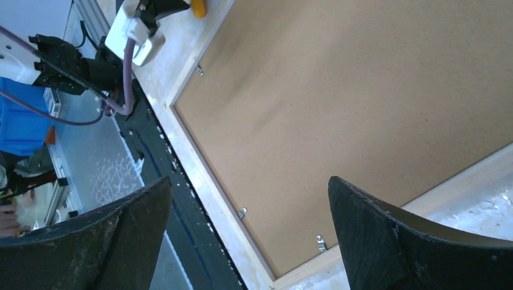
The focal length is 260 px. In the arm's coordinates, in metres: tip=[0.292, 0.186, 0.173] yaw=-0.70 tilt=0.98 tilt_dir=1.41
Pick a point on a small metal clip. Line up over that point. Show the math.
Small metal clip: at (241, 214)
Spot straight below the gripper: (338, 158)
Gap right in the image ~ -0.133 m
Gap up in the image ~ -0.087 m
Image right, in the arm's axes = (cos(yaw), sin(yaw)) = (cos(-0.70), sin(-0.70)) = (0.765, -0.644)
Image up, in the arm's axes = (-sin(yaw), cos(yaw)) = (0.644, 0.765)
Move = gap right * image right + gap up * image up = -0.133 * (0.765, -0.644) + (-0.087) * (0.644, 0.765) = (-0.158, 0.019) m
Target = tip + move = (0.292, 0.186) + (-0.158, 0.019) = (0.134, 0.205) m
Distance to move = sqrt((-0.158)**2 + 0.019**2) = 0.159 m
Lined up before moving (within 0.02 m)? 0.159 >= 0.02, so no
